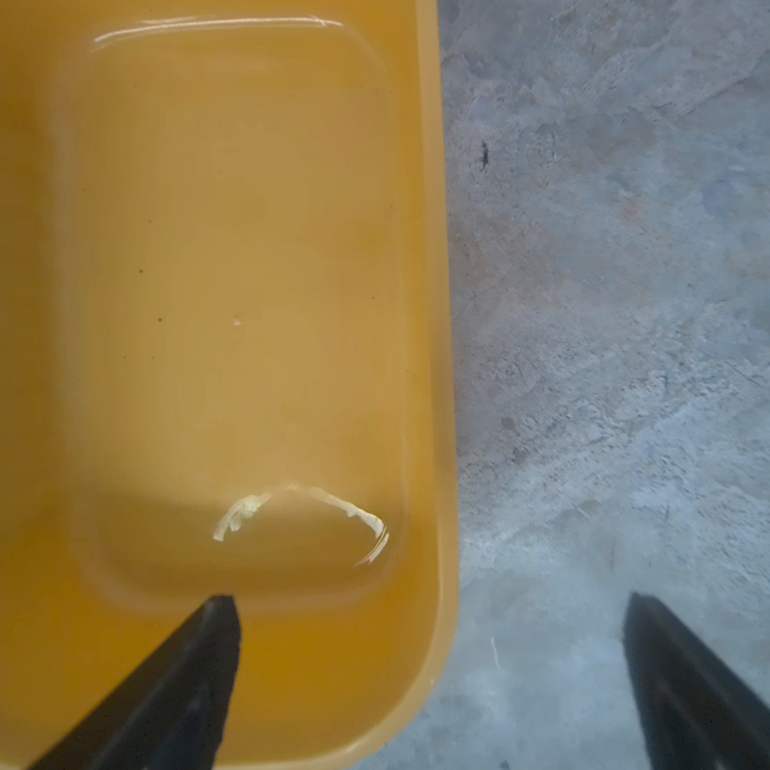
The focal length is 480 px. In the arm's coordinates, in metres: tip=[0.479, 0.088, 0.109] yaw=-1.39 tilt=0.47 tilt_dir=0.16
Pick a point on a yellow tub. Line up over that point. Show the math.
Yellow tub: at (138, 129)
Where the gripper would land: (427, 552)
Error right in the picture ~ -0.113 m
Error up in the picture ~ 0.131 m
Picture right, in the arm's axes = (cos(yaw), sin(yaw)) = (cos(-1.39), sin(-1.39)) = (0.180, -0.984)
Picture up, in the arm's axes = (-sin(yaw), cos(yaw)) = (0.984, 0.180)
Move = error right * picture right + error up * picture up = -0.113 * (0.180, -0.984) + 0.131 * (0.984, 0.180) = (0.109, 0.135) m
Goal = tip + move = (0.479, 0.088) + (0.109, 0.135) = (0.588, 0.223) m
Distance to move = sqrt(0.109**2 + 0.135**2) = 0.174 m
Lined up before the move (within 0.02 m)? 0.174 >= 0.02, so no
